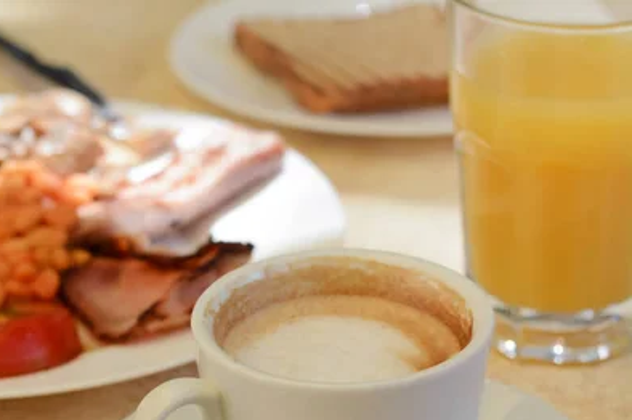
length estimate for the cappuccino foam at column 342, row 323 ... 0.08 m.
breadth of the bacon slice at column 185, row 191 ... 0.04 m.
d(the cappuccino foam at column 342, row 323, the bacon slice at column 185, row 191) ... 0.25 m.
